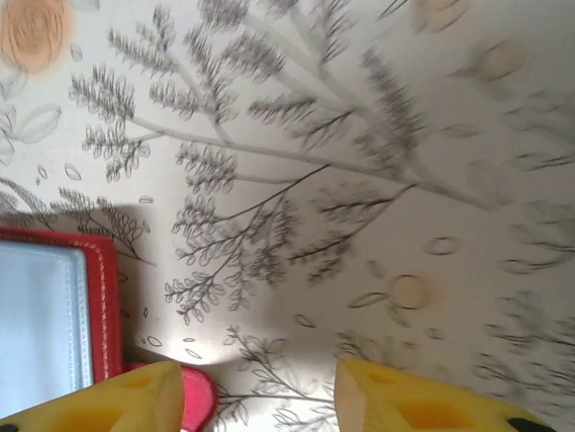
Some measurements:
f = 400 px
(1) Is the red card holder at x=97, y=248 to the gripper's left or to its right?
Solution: left
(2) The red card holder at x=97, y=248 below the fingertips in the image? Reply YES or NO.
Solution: NO
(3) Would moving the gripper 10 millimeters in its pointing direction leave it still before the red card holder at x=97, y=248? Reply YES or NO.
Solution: YES
